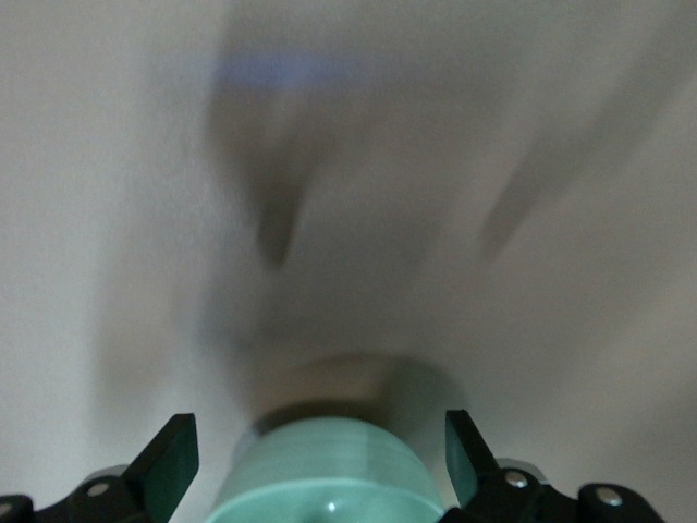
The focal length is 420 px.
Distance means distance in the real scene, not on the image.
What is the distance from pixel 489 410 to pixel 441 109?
0.607ft

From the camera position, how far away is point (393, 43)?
5.50 inches

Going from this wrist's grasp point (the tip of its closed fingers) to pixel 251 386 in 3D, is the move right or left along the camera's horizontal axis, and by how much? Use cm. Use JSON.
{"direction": "left", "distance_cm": 4.5}

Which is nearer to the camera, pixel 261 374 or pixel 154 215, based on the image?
pixel 154 215

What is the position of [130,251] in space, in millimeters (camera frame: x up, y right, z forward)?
(5, -96, 183)

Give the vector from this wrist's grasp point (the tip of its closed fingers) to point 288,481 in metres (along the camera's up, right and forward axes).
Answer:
(-0.040, -0.018, 0.028)

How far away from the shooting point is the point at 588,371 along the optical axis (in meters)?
0.238

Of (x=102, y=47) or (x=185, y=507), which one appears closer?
(x=102, y=47)

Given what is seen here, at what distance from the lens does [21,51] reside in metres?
0.137

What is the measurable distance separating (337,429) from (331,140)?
0.154 meters

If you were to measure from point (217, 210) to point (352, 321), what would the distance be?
0.277 ft

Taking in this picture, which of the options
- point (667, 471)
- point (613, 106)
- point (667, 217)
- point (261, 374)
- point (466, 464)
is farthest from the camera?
point (667, 471)

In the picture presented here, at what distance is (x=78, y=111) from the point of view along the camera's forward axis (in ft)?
0.487

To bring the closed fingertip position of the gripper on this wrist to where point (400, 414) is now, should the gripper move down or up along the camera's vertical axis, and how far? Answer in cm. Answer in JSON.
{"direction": "down", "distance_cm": 3.2}

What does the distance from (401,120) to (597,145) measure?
0.078 metres

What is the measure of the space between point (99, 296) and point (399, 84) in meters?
0.163

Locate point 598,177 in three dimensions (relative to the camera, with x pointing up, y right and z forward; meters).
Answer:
(0.035, 0.101, 0.170)

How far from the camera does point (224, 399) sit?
24.1cm

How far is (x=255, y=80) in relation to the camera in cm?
14.5

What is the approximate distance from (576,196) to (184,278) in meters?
0.175

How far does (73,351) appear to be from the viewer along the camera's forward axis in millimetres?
216

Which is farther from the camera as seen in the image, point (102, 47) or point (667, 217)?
point (667, 217)

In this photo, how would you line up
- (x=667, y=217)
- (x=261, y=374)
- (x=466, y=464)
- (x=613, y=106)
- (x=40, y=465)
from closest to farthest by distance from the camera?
(x=466, y=464)
(x=613, y=106)
(x=667, y=217)
(x=261, y=374)
(x=40, y=465)

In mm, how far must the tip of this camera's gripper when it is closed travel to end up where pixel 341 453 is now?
59

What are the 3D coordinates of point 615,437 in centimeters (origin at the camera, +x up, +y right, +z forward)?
(-11.5, 17.5, 27.6)

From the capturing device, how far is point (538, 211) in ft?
0.586

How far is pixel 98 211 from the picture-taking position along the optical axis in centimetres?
17.1
